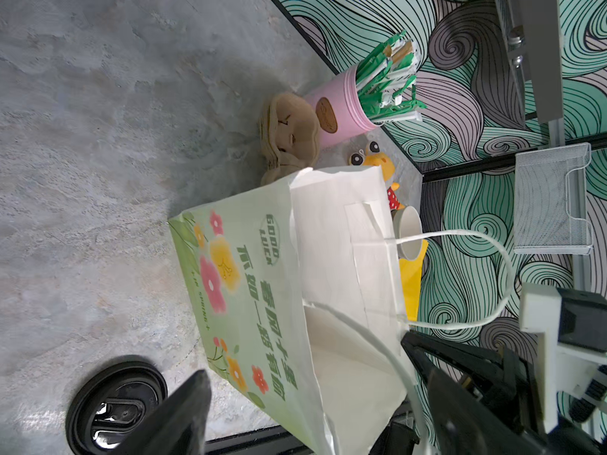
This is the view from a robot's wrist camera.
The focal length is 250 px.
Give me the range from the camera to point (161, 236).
Close to 34.9 centimetres.
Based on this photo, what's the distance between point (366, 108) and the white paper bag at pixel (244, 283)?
They're about 32.9 centimetres apart.
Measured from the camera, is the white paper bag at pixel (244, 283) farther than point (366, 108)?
No.
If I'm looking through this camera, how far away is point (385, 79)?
I'd say 37.9 centimetres.
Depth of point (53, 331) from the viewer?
I'd say 27.7 centimetres.
